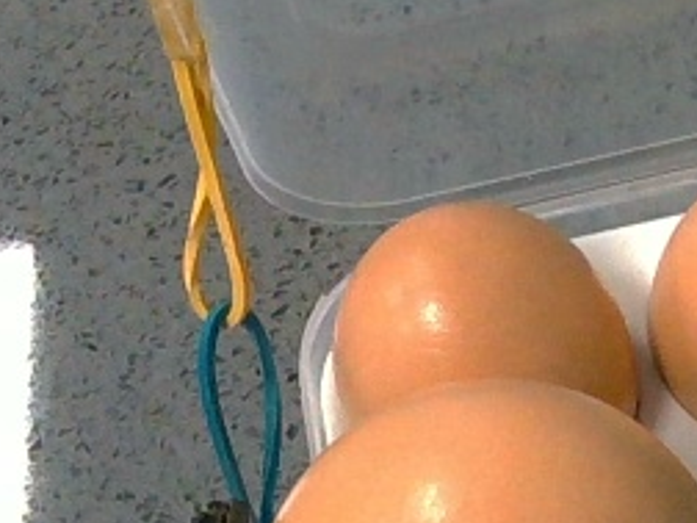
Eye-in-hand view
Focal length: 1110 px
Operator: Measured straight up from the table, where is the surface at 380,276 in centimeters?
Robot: 6.0 centimetres
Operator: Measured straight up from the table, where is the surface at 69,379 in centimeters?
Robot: 0.0 centimetres
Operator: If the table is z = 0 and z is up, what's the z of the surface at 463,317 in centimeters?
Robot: 6.0 centimetres
